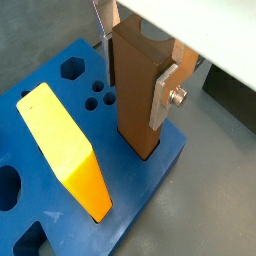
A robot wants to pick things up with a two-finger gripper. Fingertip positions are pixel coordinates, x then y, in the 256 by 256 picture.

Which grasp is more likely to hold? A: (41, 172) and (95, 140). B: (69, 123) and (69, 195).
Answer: A

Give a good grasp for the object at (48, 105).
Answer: [[42, 183], [93, 131]]

